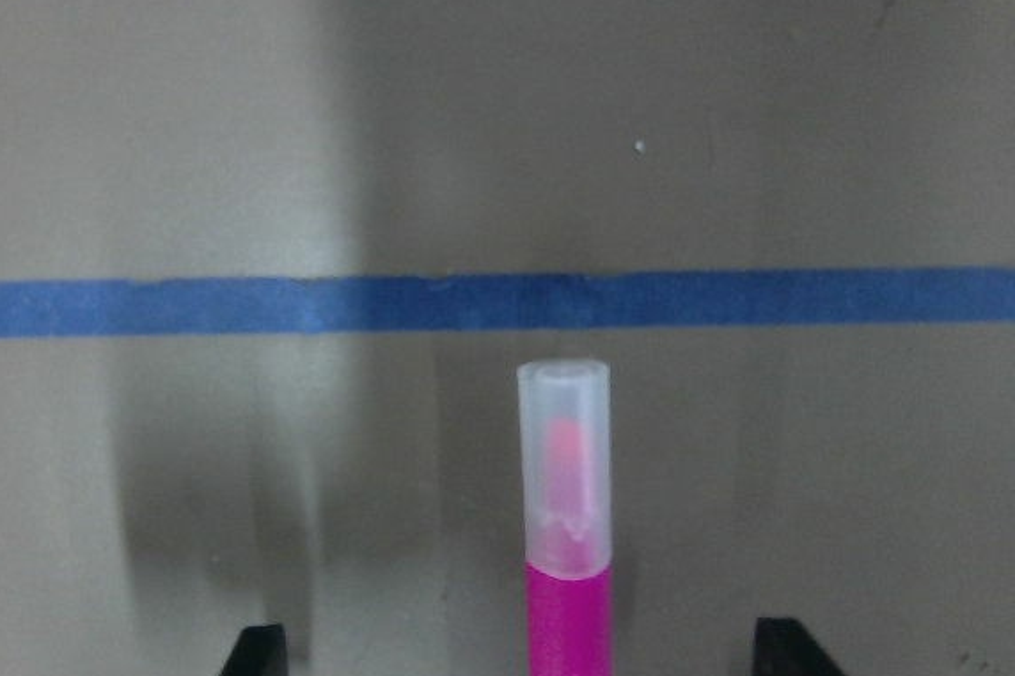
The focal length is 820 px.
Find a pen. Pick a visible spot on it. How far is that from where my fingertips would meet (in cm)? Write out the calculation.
Where the fingertips would meet: at (515, 646), depth ≈ 16.0 cm
Pen: at (563, 393), depth ≈ 14.1 cm
Forward = object depth − fingertip depth = 14.1 − 16.0 = -1.9 cm
Right of the fingertips ≈ 0.7 cm
Down from the fingertips ≈ -5.0 cm
Distance = √(forward² + right² + down²) = √((-1.9)² + 0.7² + (-5.0)²) = 5.4 cm
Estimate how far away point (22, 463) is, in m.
0.148
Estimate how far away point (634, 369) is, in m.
0.150
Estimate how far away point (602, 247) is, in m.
0.144
